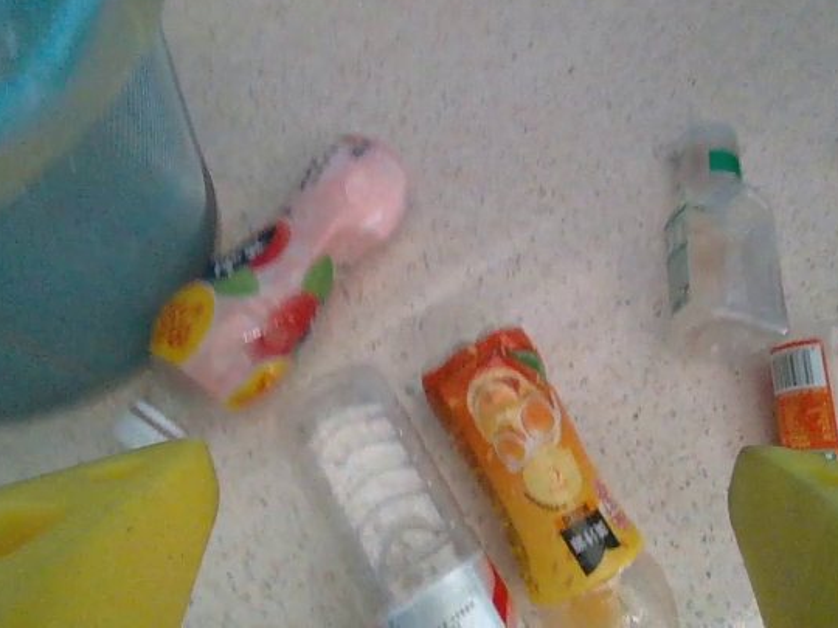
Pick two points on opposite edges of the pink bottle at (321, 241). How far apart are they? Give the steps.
Physical span ≈ 16.3 cm
Edge pixels: (188, 376), (399, 164)
Apparent span = √((399 - 188)² + (376 - 164)²) = 299 px
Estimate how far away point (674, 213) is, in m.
0.400
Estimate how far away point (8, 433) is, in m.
0.316
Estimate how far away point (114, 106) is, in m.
0.203
